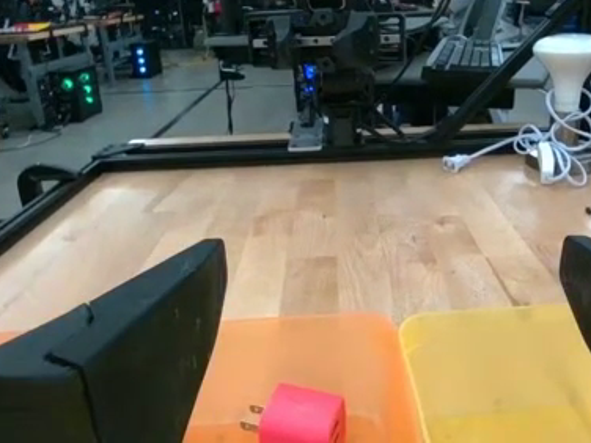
fingertips → the red adapter (millimeters) ... 195
